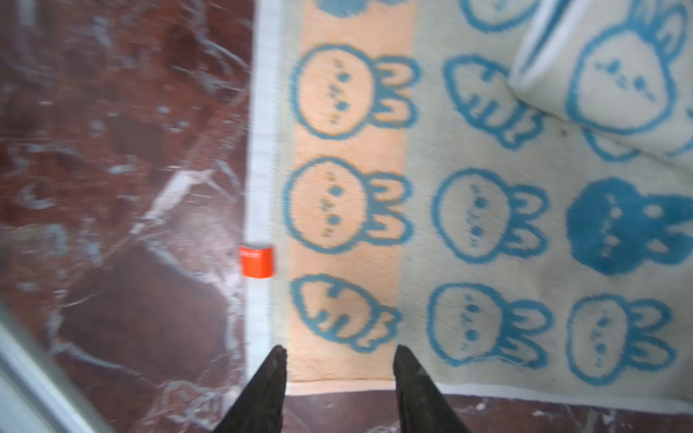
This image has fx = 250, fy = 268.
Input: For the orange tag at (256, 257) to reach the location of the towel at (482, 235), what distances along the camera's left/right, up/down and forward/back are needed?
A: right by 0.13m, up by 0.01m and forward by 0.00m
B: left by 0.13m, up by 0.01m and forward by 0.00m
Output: A
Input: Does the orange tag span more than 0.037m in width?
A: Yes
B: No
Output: B
